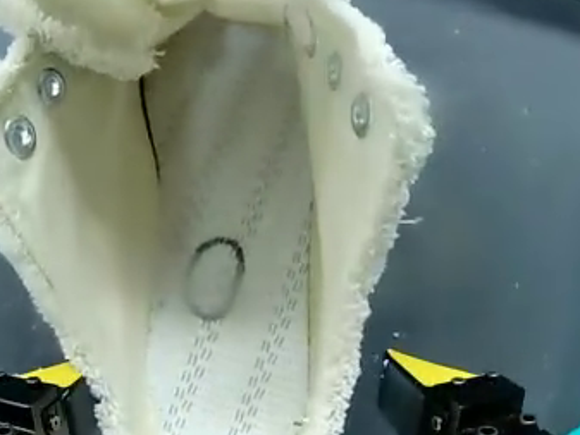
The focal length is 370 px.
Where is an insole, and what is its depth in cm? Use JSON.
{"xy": [226, 373], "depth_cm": 13.2}
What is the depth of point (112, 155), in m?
0.12
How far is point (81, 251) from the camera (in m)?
0.10
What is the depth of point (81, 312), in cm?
9.4
